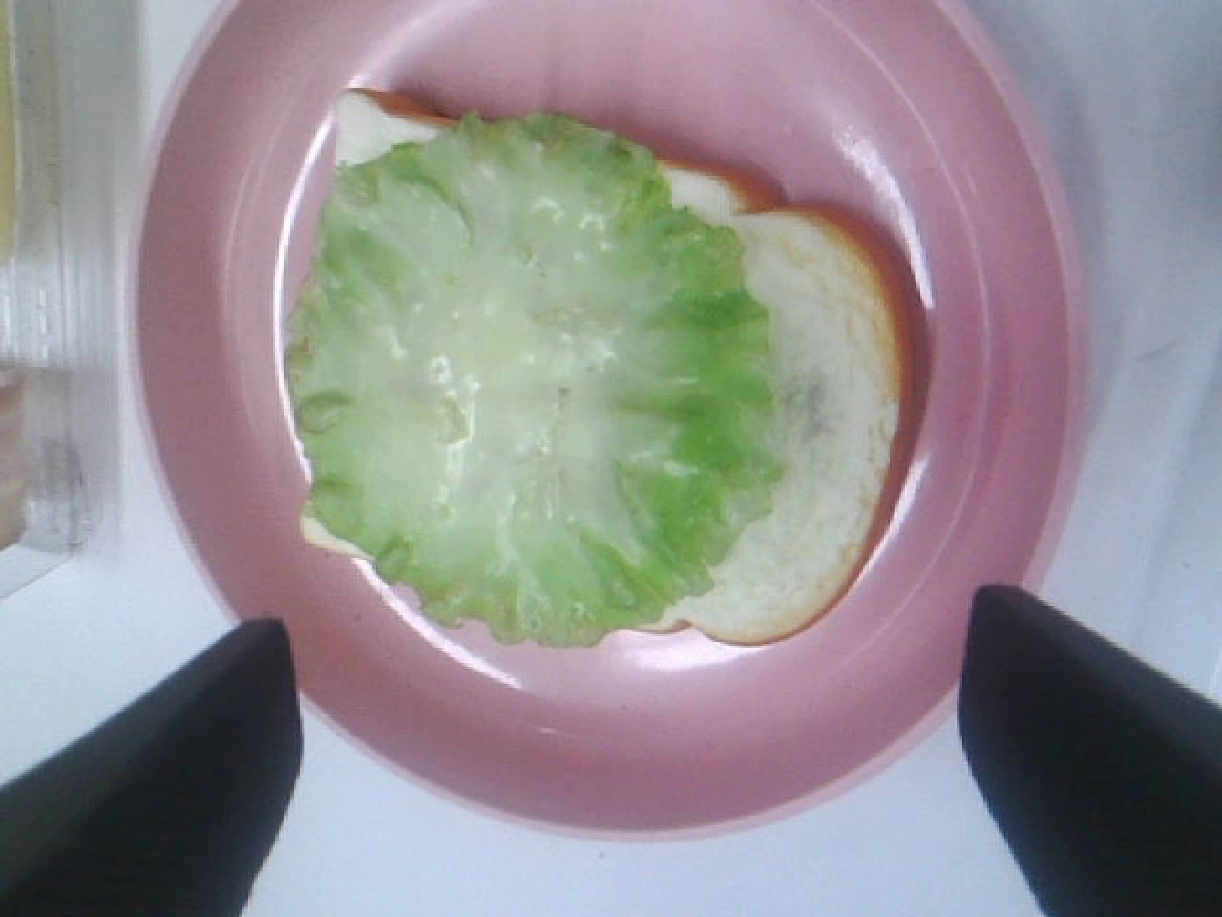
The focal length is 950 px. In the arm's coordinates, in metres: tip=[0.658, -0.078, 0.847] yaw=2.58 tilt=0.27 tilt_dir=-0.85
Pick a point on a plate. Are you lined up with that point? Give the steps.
Plate: pixel (875, 106)
Where the gripper would land: (702, 476)
Error right in the picture: about 0.028 m
Error up in the picture: about 0.071 m
Picture right, in the arm's axes = (cos(yaw), sin(yaw)) = (cos(2.58), sin(2.58)) = (-0.846, 0.533)
Picture up, in the arm's axes = (-sin(yaw), cos(yaw)) = (-0.533, -0.846)
Move = error right * picture right + error up * picture up = 0.028 * (-0.846, 0.533) + 0.071 * (-0.533, -0.846) = (-0.062, -0.045) m
Goal = tip + move = (0.658, -0.078) + (-0.062, -0.045) = (0.596, -0.123) m
Distance to move = sqrt((-0.062)^2 + (-0.045)^2) = 0.077 m
Lined up (within 0.02 m)? 0.077 >= 0.02, so no
